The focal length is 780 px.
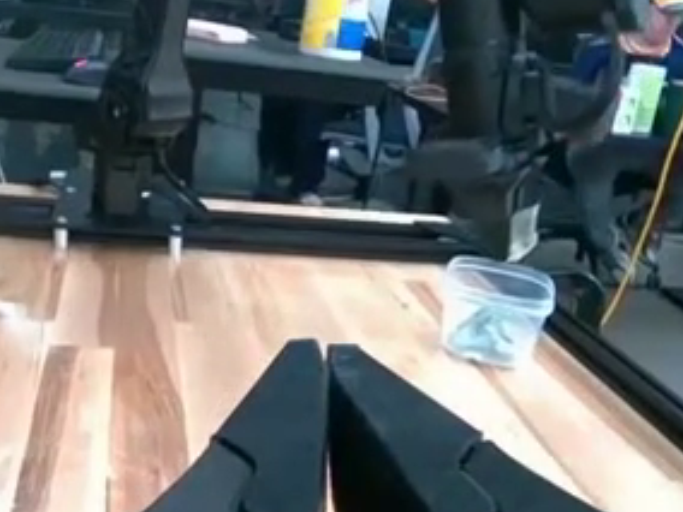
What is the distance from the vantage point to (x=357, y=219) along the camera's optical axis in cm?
90.5

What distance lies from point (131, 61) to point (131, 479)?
1.345 ft

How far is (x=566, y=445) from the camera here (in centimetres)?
51.4

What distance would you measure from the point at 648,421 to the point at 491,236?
0.166m

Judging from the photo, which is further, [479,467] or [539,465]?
[539,465]

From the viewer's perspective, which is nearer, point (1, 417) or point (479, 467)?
point (479, 467)

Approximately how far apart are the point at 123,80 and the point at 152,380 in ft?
1.005

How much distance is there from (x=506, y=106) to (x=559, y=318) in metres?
0.246

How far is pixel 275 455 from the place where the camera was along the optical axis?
71 mm

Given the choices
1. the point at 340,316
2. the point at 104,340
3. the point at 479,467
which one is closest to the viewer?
the point at 479,467

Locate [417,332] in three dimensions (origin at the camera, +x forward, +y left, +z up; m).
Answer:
(0.653, -0.060, -0.063)

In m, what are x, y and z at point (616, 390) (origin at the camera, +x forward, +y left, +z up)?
(0.603, -0.202, -0.100)

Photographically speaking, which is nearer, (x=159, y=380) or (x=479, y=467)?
(x=479, y=467)

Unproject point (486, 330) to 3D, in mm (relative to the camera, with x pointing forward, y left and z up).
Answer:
(615, -109, -57)

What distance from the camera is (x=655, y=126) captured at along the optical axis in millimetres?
2966

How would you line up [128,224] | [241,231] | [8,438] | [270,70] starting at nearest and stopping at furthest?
[8,438], [128,224], [241,231], [270,70]

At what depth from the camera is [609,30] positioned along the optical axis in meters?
0.502

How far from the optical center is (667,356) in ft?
10.617

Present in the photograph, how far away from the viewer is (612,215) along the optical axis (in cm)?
315.5

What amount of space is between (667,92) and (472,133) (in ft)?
9.016

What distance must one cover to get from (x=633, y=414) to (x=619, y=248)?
115.13 inches

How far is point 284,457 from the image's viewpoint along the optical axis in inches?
2.80

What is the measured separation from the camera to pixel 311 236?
826mm
